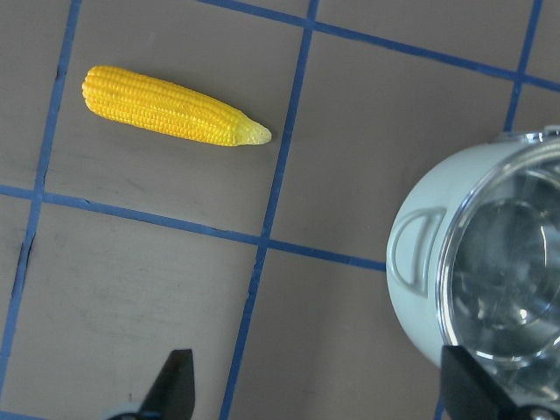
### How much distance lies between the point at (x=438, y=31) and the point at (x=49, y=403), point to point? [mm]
About 583mm.

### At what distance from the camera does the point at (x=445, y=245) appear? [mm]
316mm.

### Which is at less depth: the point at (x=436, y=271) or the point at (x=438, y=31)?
Going with the point at (x=436, y=271).

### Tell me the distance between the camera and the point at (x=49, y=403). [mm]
About 431mm from the camera.

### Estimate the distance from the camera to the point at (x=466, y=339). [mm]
406mm, roughly.

